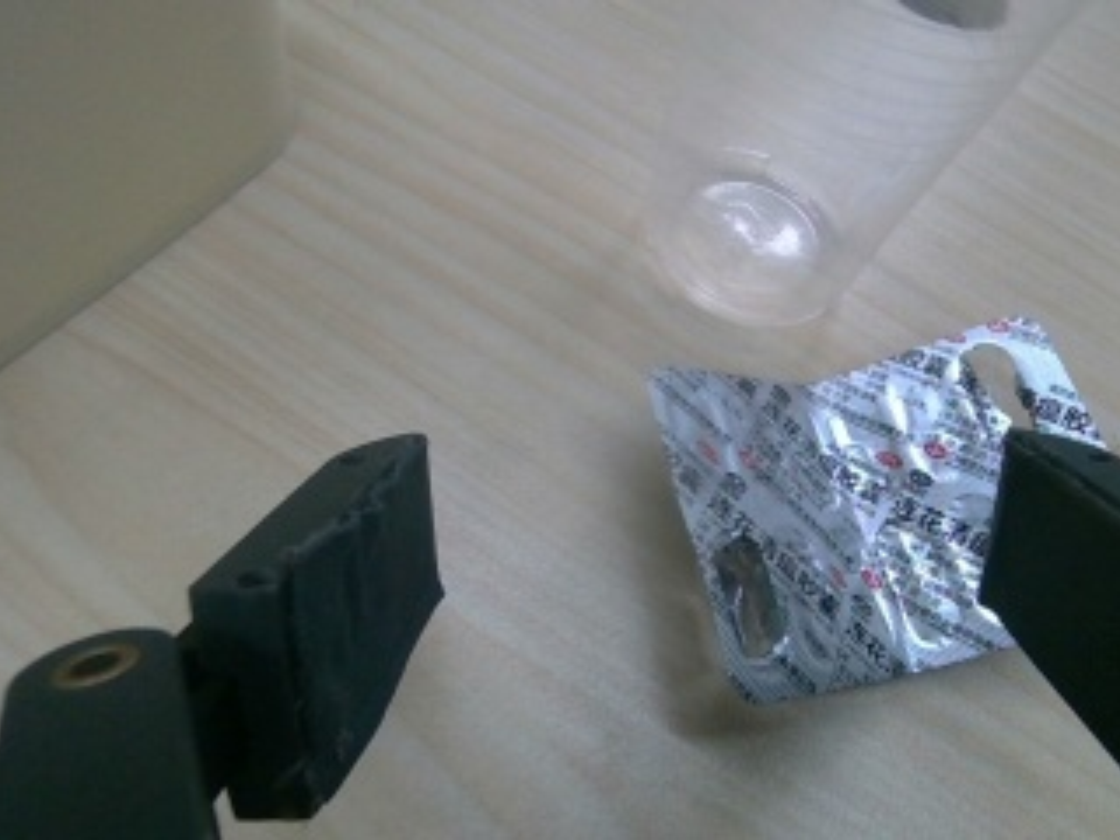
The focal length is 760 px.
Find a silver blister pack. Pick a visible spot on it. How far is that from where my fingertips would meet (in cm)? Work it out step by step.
Where the fingertips would meet: at (703, 464), depth ≈ 11.2 cm
Silver blister pack: at (838, 470), depth ≈ 13.9 cm
Ahead = object depth - fingertip depth = 13.9 - 11.2 = 2.7 cm
Right of the fingertips ≈ 2.7 cm
Down from the fingertips ≈ 0.3 cm
Distance = sqrt(ahead^2 + right^2 + down^2) = sqrt(2.7^2 + 2.7^2 + 0.3^2) = 3.8 cm
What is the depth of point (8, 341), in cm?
12.5
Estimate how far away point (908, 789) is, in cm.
12.7
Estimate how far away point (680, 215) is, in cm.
15.3
